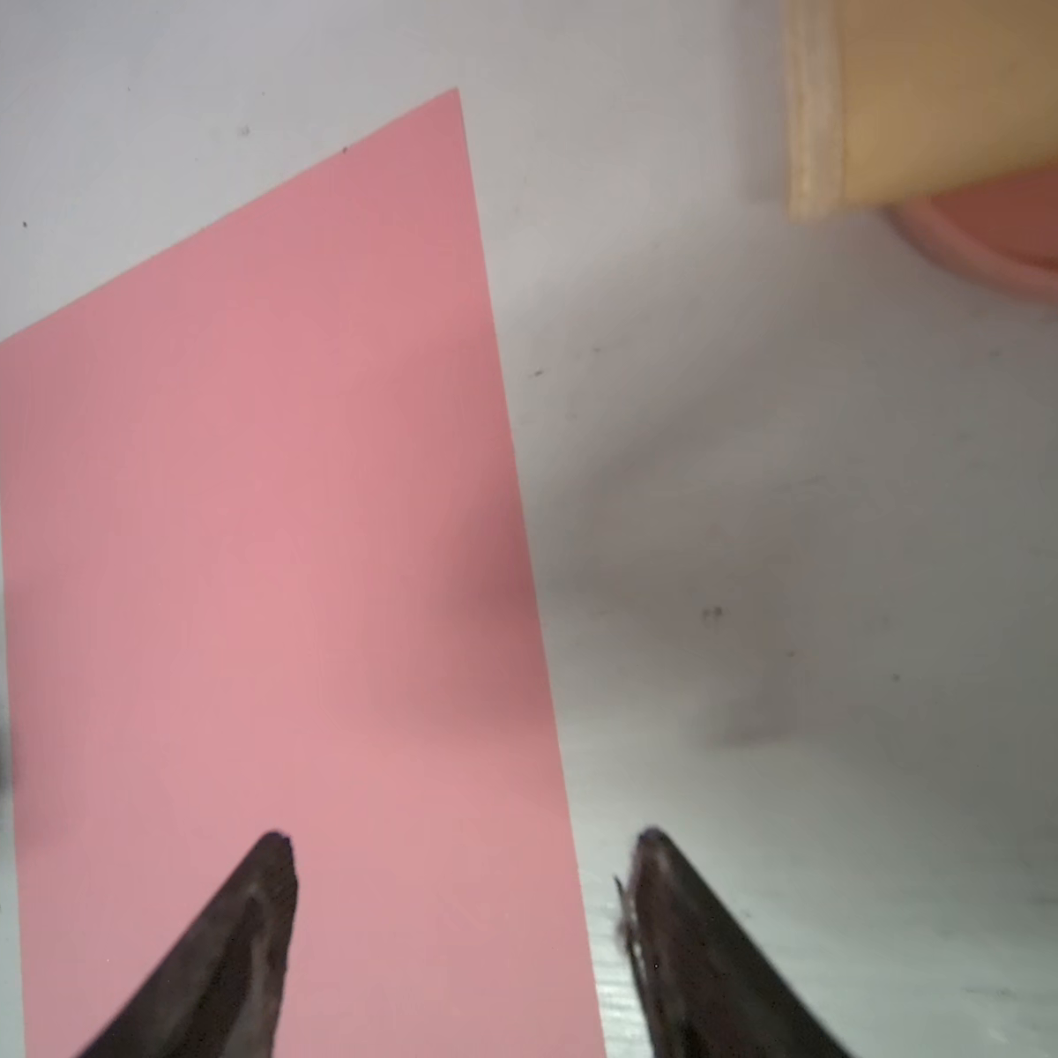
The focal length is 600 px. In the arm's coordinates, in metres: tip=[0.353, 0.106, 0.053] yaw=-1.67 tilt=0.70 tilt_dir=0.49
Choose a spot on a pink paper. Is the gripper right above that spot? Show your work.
Pink paper: at (279, 659)
Spot straight below the gripper: (560, 785)
Offset right in the picture: about -0.082 m
Offset up in the picture: about 0.022 m
Picture right, in the arm's axes = (cos(yaw), sin(yaw)) = (cos(-1.67), sin(-1.67)) = (-0.099, -0.995)
Picture up, in the arm's axes = (-sin(yaw), cos(yaw)) = (0.995, -0.099)
Move = offset right * picture right + offset up * picture up = -0.082 * (-0.099, -0.995) + 0.022 * (0.995, -0.099) = (0.030, 0.079) m
Goal = tip + move = (0.353, 0.106) + (0.030, 0.079) = (0.383, 0.185) m
Length of the move = sqrt(0.030^2 + 0.079^2) = 0.085 m
Lined up (within 0.02 m)? 0.085 >= 0.02, so no
